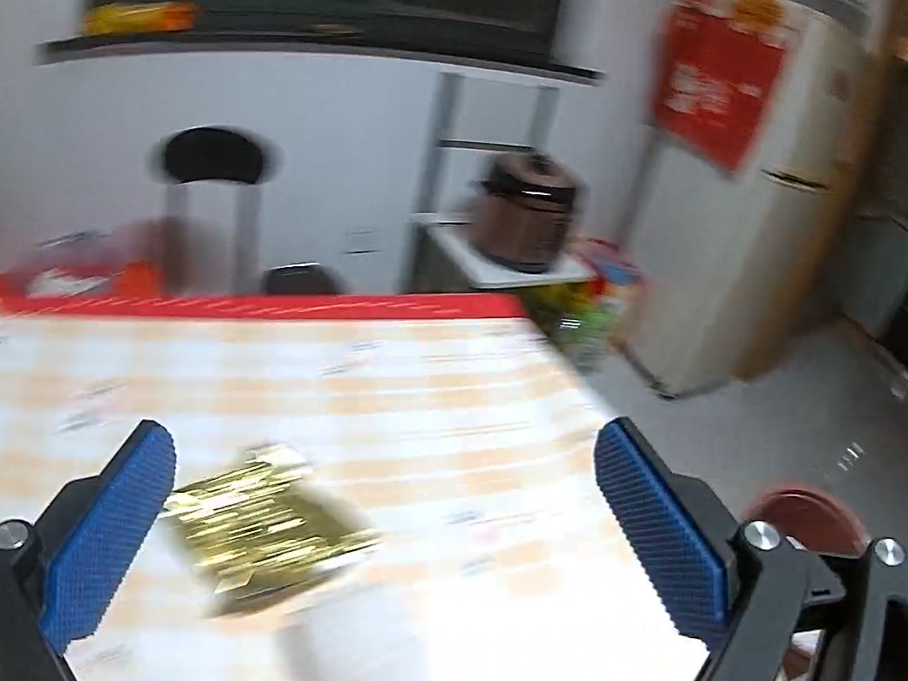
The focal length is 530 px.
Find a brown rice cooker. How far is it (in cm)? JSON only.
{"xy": [525, 208], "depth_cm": 125.0}
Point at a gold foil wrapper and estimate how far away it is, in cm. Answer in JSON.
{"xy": [259, 532], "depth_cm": 34.7}
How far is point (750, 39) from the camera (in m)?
1.16
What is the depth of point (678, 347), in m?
1.58
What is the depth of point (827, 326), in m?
2.27
